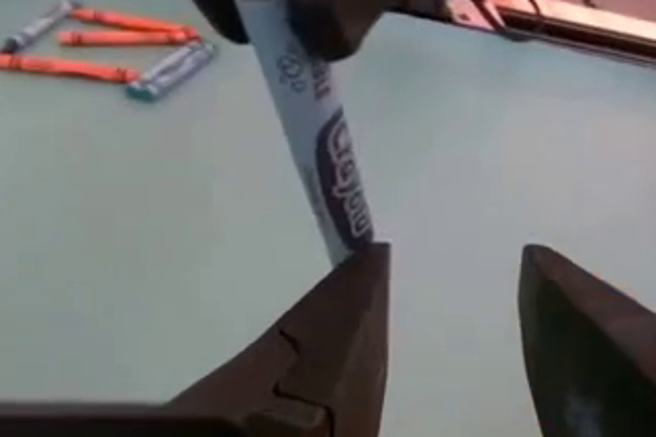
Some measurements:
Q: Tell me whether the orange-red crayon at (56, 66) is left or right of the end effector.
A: Left.
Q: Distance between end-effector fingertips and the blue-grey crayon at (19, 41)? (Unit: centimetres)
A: 41.1 cm.
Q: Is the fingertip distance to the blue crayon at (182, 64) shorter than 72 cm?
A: Yes.
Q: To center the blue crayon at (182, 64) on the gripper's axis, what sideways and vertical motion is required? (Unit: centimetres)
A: 14.8 cm left, then 4.3 cm down.
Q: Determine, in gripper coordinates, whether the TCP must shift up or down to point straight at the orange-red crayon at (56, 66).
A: Down.
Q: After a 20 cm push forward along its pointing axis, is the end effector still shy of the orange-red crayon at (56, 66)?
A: Yes.
